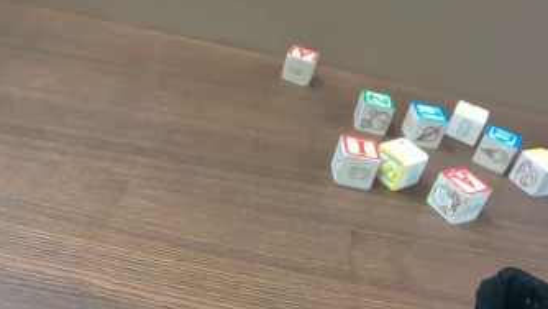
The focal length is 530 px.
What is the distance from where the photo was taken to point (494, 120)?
2.009 ft

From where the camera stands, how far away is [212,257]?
34.3cm

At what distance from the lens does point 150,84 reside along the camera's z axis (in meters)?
0.507

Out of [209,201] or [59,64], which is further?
[59,64]

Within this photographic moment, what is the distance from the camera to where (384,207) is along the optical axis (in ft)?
1.409

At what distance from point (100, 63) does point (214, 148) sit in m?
0.169

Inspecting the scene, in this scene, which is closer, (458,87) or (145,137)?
(145,137)

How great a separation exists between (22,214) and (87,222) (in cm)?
4.1

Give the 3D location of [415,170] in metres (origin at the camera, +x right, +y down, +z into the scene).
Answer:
(0.115, 0.012, 0.450)

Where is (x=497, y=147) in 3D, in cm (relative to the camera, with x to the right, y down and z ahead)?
(20.5, -0.8, 50.6)

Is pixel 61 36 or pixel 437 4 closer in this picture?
pixel 61 36

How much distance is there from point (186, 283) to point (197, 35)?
371 mm

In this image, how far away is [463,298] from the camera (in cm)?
36.8

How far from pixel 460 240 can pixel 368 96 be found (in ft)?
0.545

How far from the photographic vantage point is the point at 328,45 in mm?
623

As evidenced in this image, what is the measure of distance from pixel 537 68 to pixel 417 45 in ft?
0.468

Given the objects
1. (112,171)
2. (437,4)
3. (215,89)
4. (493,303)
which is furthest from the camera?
(437,4)

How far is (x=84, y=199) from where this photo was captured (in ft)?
1.171

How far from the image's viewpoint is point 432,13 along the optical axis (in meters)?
0.600

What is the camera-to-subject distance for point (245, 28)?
614 millimetres

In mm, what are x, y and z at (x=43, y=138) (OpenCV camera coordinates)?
(-178, -12, 400)

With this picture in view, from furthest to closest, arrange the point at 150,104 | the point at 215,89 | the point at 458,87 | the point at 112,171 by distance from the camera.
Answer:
1. the point at 458,87
2. the point at 215,89
3. the point at 150,104
4. the point at 112,171

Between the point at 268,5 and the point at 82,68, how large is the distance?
221 millimetres
